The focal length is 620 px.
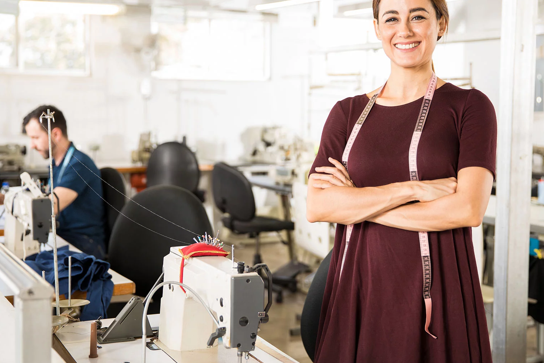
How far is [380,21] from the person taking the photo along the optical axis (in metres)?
1.46

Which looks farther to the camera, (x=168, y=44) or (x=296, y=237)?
(x=168, y=44)

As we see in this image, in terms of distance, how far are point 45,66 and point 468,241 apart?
5.70 meters

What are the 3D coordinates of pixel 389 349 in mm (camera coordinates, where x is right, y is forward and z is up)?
(258, 1366, -369)

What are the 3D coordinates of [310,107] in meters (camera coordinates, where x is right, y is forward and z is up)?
(0.46, 7.45, 0.89)

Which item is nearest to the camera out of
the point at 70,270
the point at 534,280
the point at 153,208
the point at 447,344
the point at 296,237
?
the point at 447,344

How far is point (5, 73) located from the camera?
6030mm

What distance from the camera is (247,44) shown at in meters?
7.21

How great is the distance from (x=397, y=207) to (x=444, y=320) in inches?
10.3

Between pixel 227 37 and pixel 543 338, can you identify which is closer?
pixel 543 338

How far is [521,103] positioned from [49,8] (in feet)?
15.2

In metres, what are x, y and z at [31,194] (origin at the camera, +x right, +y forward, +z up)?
(-0.89, 2.37, -0.05)

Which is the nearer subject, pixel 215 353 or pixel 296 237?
pixel 215 353

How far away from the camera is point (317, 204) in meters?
1.51

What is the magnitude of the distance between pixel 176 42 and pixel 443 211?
19.3 ft

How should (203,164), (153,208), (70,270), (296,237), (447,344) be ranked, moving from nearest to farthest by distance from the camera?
(447,344) → (70,270) → (153,208) → (296,237) → (203,164)

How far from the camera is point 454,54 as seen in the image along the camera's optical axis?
6285mm

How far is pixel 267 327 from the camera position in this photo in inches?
147

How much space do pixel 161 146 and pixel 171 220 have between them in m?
3.21

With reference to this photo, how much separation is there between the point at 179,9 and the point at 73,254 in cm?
476

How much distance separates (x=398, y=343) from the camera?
135 cm

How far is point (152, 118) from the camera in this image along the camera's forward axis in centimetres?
671

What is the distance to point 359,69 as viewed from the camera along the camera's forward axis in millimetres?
6232
